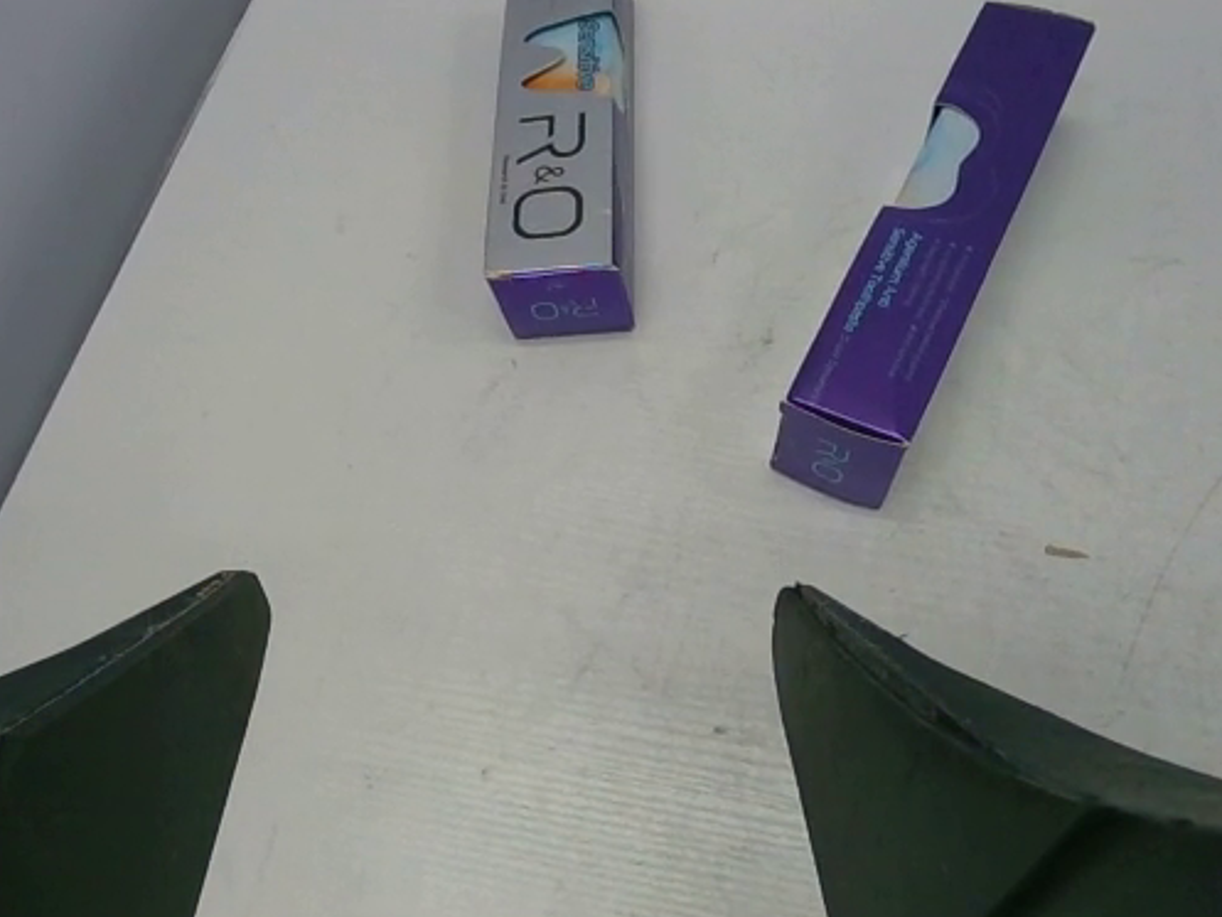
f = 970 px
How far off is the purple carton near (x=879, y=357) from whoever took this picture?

About 11 inches.

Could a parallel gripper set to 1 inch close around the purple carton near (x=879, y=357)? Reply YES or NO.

NO.

